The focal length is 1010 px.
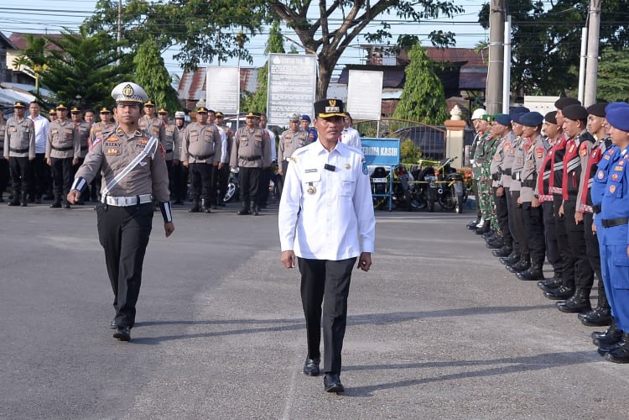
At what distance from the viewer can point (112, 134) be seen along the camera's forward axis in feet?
28.9

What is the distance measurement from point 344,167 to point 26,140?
14337 millimetres

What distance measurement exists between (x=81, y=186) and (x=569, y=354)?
427 centimetres

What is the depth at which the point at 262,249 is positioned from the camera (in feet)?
46.7

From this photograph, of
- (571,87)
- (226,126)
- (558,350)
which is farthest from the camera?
(571,87)

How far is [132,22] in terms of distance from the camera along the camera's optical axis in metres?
37.7

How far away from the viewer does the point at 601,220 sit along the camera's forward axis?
8.06 meters

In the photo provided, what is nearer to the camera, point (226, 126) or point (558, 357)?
point (558, 357)

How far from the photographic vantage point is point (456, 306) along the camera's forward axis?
33.7 feet

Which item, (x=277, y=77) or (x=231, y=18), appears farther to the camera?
(x=231, y=18)

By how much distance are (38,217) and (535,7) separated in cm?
3052

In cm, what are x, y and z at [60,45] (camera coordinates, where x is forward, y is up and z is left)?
(3410, 554, 856)

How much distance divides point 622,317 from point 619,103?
1910 mm

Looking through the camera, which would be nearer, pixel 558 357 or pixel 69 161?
pixel 558 357

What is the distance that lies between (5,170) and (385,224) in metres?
8.54

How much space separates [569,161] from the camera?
10284mm

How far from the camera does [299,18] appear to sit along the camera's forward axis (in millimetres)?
38135

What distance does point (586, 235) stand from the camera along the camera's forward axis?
9.27 metres

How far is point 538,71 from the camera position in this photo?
43.9 meters

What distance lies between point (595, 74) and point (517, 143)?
13.2m

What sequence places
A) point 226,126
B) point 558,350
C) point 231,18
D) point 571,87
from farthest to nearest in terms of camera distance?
1. point 571,87
2. point 231,18
3. point 226,126
4. point 558,350

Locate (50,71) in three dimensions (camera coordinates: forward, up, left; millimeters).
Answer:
(33496, 4573, 8733)

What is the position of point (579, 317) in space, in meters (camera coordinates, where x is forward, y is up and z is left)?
(9.75, -1.04, -2.58)
